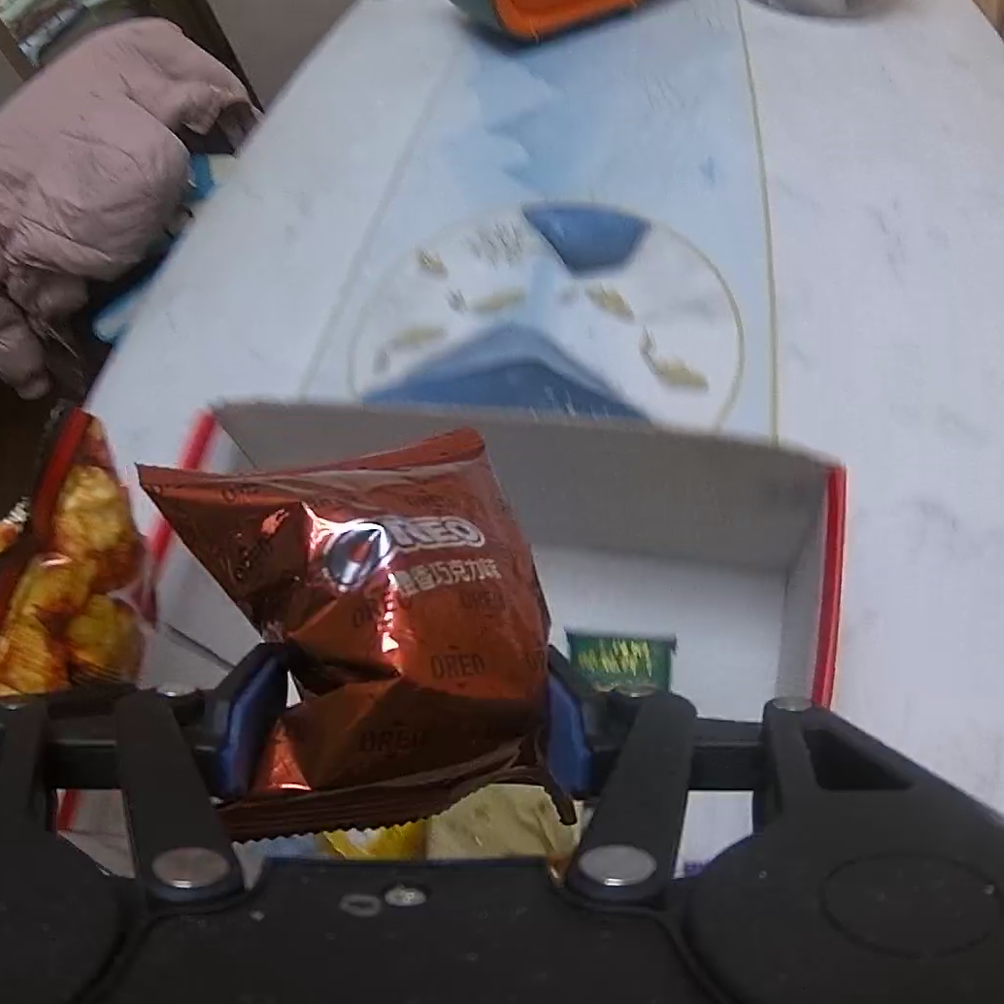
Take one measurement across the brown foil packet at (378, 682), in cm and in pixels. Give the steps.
Real size ≈ 6.6 cm
Opposite edges: (321, 466), (413, 812)
Size in pixels = √((413 - 321)² + (812 - 466)²) = 358 px
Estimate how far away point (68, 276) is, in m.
1.025
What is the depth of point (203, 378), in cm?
50.0
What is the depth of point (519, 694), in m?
0.116
